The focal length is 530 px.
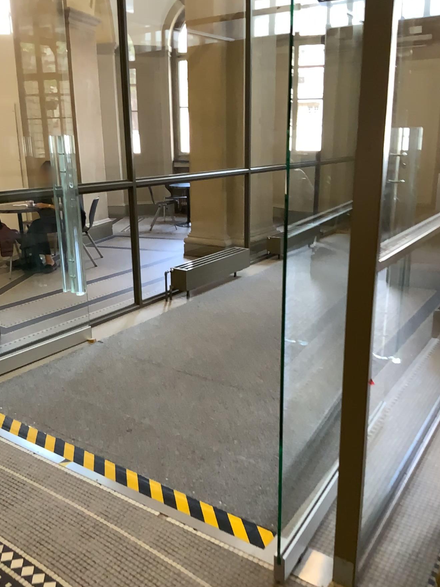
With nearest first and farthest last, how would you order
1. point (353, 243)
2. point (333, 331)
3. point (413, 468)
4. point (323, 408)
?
point (353, 243) < point (413, 468) < point (323, 408) < point (333, 331)

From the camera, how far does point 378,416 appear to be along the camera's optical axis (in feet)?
9.82

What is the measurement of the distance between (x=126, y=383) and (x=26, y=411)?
0.62 metres

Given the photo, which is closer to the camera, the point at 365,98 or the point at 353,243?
the point at 365,98

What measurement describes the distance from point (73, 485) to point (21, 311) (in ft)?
8.98

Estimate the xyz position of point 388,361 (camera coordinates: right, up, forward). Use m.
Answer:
(1.17, -0.47, 3.73)

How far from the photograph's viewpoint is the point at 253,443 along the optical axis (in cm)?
274

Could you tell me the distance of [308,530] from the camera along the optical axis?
6.83 ft

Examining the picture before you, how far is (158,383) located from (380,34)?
2.51 meters

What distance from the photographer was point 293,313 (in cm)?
472

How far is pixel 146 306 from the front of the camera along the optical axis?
4.94 metres

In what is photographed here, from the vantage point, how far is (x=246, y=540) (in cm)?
207

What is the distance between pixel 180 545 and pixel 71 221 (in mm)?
2507

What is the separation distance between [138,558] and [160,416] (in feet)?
3.49

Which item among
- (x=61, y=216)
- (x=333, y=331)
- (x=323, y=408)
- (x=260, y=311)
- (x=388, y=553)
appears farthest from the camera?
(x=260, y=311)

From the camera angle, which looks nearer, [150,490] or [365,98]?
[365,98]

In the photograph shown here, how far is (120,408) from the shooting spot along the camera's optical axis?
3098 mm

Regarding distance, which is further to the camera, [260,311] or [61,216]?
[260,311]

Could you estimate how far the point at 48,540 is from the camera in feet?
6.82

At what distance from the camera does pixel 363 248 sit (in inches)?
60.5

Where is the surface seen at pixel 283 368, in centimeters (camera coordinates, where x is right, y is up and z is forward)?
(36, -43, 306)

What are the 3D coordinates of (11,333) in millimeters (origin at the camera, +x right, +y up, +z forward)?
(-1671, -321, 4252)

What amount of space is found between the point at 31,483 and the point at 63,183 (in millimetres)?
2154
